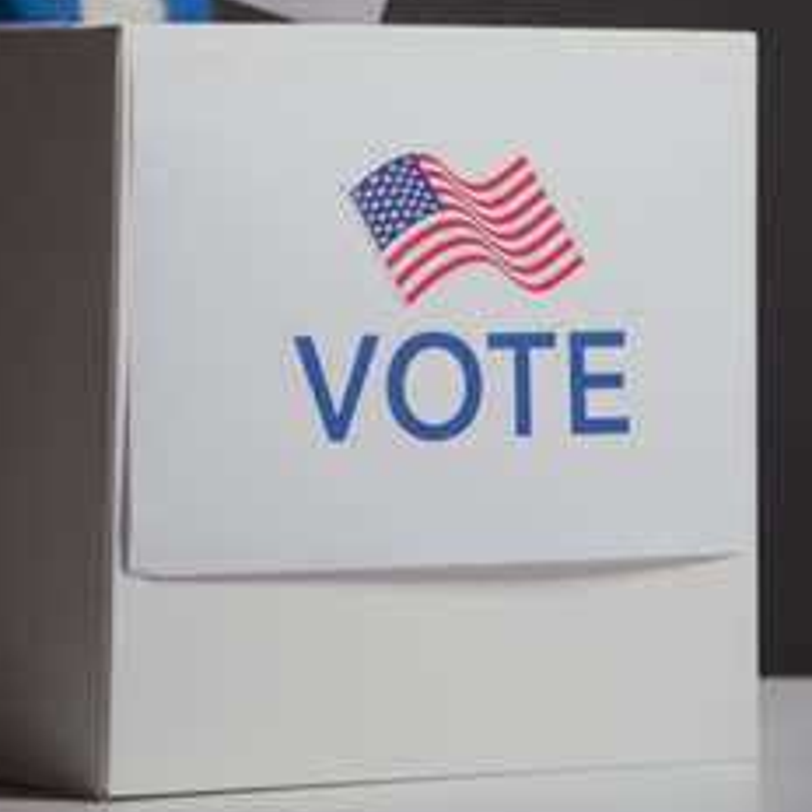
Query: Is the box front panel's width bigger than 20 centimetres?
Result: Yes.
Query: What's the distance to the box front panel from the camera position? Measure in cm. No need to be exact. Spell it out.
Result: One hundred fifty-nine centimetres.
